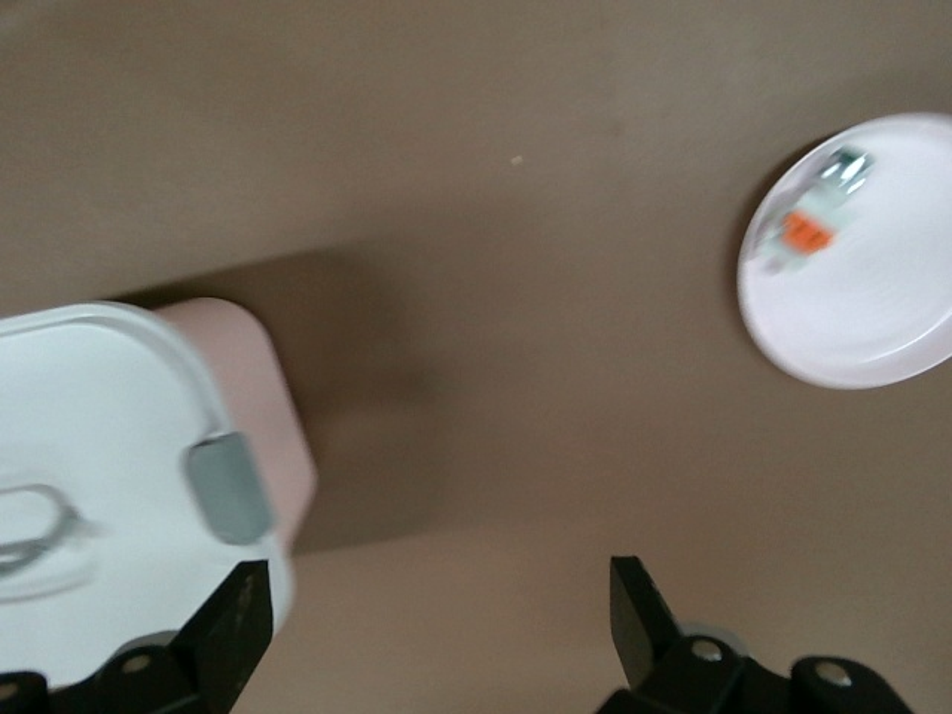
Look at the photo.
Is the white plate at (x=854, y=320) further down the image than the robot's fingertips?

No

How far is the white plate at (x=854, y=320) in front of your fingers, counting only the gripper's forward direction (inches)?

10.4 in

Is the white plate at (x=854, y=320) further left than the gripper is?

No

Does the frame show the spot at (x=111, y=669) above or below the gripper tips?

Below

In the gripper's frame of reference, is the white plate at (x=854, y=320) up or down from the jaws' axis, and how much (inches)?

Up: 2.3 in

